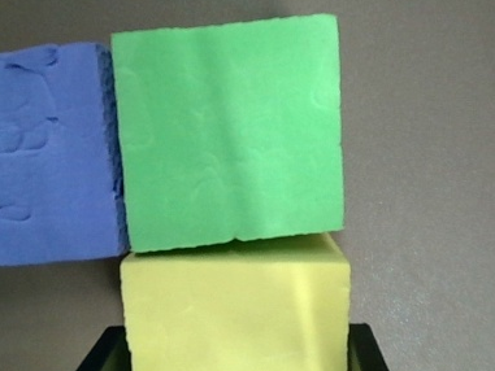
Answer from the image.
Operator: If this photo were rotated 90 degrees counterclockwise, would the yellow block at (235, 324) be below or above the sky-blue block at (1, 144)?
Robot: above
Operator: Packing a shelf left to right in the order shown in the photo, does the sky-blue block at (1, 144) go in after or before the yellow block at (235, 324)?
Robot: before
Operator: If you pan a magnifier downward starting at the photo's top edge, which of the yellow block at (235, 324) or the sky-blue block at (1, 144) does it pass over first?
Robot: the sky-blue block
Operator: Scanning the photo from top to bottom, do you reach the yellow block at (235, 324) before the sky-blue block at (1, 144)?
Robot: no
